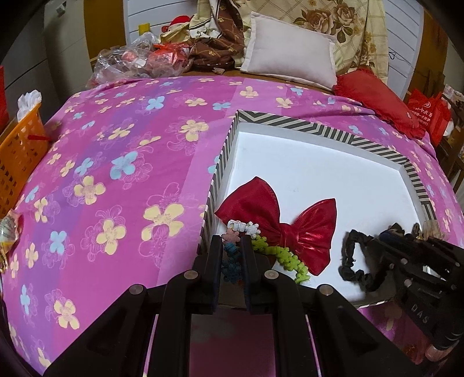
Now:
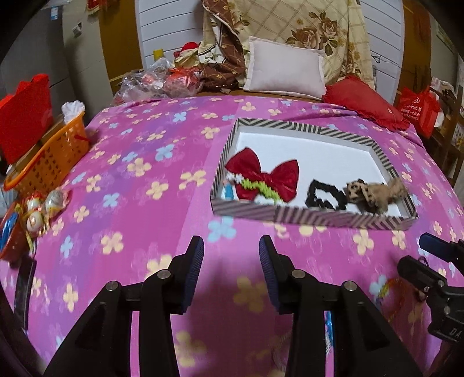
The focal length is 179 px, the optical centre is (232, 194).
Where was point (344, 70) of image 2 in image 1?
[357, 60]
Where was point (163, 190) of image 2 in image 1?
[118, 239]
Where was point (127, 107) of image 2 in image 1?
[100, 90]
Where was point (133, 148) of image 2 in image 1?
[90, 151]
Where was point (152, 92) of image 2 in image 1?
[132, 72]
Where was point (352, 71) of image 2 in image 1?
[365, 63]
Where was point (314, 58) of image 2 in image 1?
[325, 43]
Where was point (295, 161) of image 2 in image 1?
[332, 202]
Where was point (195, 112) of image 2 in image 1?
[176, 97]
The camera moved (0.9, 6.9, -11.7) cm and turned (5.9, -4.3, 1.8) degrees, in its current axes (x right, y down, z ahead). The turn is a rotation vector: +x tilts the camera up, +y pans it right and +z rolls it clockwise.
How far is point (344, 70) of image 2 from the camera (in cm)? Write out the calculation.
Same point in image 1: (357, 60)
Lens distortion: too large to triangulate
Depth by eye: about 65.1 cm
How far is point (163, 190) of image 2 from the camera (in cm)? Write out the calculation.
Same point in image 1: (118, 239)
Lens distortion: too large to triangulate
Depth by eye: about 26.8 cm
